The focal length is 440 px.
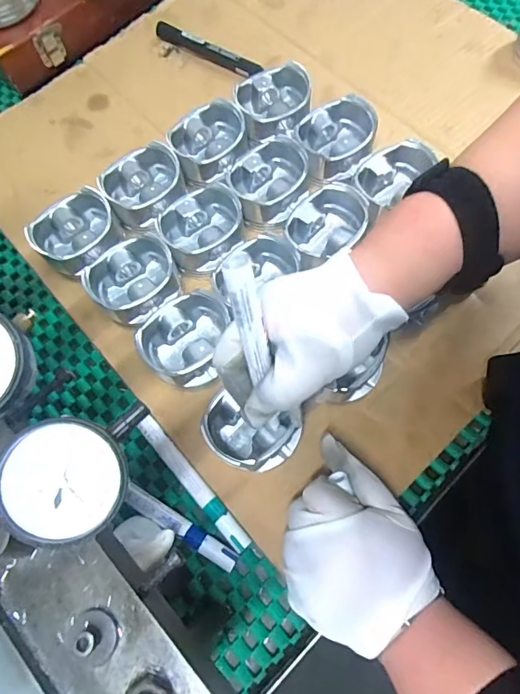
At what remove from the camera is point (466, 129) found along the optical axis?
0.450m

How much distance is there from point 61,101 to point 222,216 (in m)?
0.269

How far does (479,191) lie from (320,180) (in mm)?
215

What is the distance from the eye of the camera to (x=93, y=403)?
0.394 m

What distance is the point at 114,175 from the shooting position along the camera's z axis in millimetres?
426

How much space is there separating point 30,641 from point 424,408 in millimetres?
306

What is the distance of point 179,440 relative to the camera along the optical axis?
0.369 m

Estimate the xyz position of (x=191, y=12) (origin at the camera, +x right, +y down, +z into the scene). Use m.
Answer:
(-0.081, -0.398, 0.522)

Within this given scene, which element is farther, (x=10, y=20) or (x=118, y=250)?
(x=10, y=20)

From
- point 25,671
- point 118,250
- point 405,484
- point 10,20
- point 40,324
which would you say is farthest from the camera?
point 10,20

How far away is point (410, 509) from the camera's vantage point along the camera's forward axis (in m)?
0.341

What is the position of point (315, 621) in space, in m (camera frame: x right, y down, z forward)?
(0.037, 0.183, 0.292)

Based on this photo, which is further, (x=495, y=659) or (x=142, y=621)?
(x=495, y=659)

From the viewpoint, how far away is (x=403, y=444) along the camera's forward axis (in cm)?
35.4

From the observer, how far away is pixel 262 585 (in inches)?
13.32

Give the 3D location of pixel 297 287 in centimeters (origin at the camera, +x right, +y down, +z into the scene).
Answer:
(2.3, -3.6, 26.3)

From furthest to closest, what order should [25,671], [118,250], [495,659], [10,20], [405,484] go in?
[10,20] → [118,250] → [405,484] → [495,659] → [25,671]

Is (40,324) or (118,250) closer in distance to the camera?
(118,250)

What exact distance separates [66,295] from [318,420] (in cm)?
26.7

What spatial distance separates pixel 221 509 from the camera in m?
0.345

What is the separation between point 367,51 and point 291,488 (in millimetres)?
488

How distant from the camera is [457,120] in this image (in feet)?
1.494
